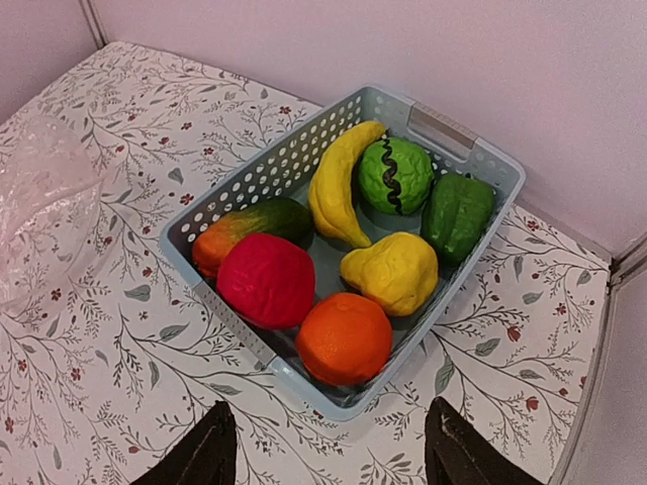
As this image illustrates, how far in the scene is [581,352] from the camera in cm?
28.6

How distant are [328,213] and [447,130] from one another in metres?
0.159

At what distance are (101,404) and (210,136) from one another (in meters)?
0.357

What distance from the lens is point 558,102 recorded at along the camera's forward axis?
0.288 meters

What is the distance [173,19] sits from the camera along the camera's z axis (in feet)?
1.684

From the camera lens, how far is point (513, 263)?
1.125 ft

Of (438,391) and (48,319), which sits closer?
(438,391)

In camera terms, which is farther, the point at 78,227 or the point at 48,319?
the point at 78,227

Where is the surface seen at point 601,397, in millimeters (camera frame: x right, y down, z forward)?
(307, 175, 269)

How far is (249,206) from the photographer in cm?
32.7

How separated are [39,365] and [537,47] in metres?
0.619

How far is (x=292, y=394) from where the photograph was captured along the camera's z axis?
0.275 metres

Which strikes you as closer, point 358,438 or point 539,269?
point 358,438

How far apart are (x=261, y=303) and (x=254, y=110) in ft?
1.111

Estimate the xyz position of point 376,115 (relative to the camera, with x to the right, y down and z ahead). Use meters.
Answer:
(0.061, -0.147, 0.386)

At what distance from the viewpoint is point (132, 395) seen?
0.874 feet

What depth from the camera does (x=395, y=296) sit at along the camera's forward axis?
0.265 m
